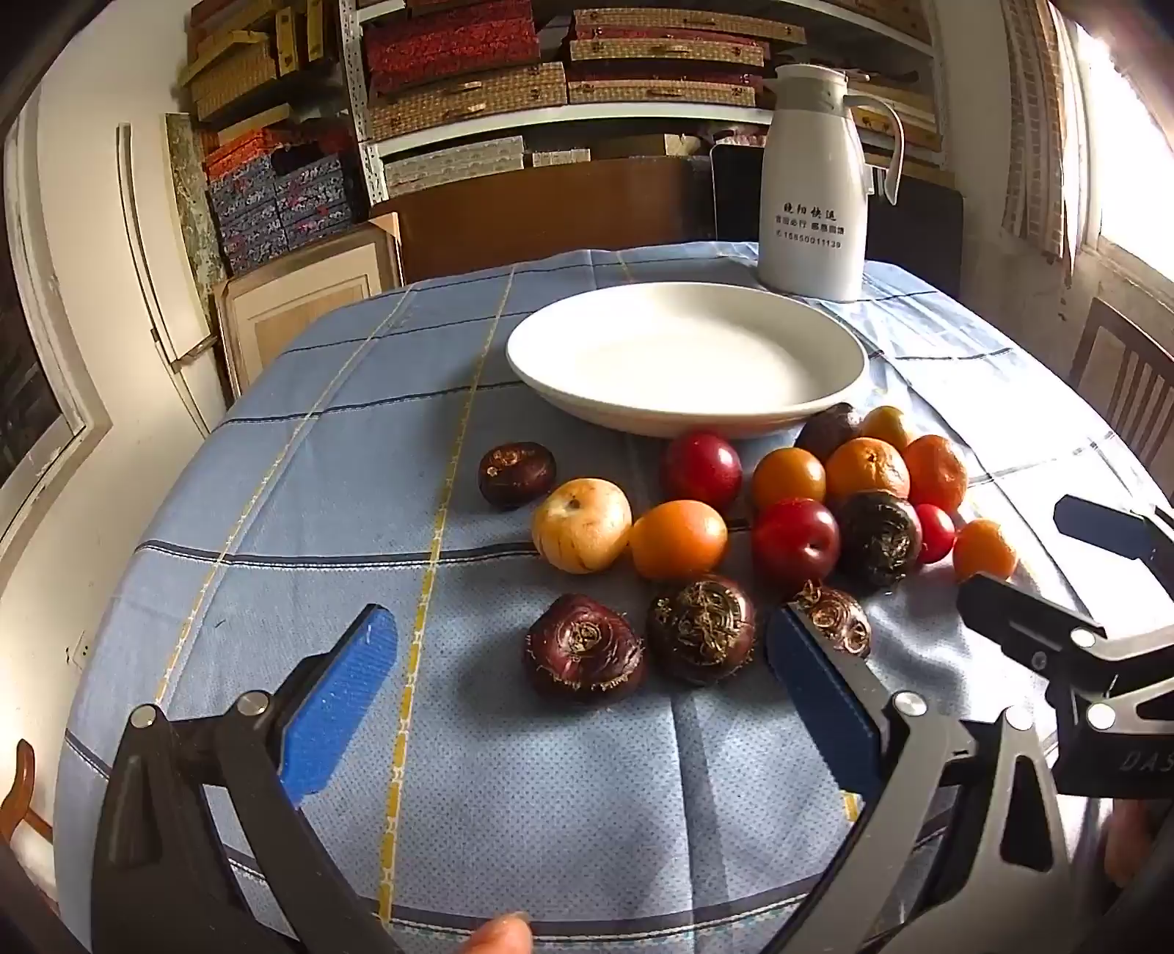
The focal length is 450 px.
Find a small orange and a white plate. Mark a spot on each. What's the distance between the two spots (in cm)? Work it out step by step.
Small orange: pixel (679, 538), depth ≈ 17.3 cm
White plate: pixel (662, 359), depth ≈ 33.3 cm
Difference across the image ≈ 11.9 cm
Depth difference = 33.3 − 17.3 = 16.0 cm
Distance = √(difference across the image² + depth difference²) = √(11.9² + 16.0²) = 19.9 cm
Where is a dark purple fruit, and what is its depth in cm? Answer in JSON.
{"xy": [698, 624], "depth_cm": 14.8}
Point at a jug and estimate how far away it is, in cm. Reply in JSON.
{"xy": [817, 180], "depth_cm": 36.4}
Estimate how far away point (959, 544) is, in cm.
15.7
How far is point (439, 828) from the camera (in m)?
0.115
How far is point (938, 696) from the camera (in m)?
0.123
